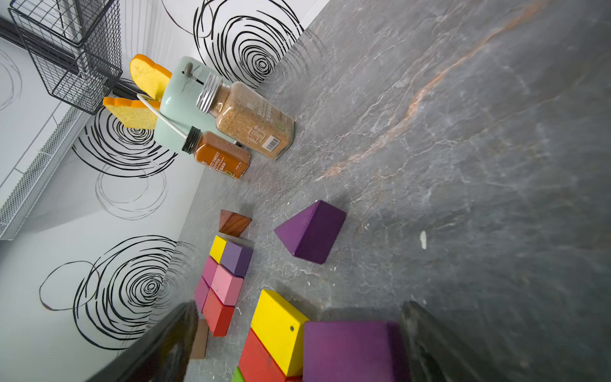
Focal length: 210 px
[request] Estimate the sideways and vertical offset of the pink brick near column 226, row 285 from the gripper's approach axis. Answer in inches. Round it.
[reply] It's 3 in to the left and 5 in down.
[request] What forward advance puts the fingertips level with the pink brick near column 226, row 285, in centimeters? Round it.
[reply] 11 cm in the pointing direction.
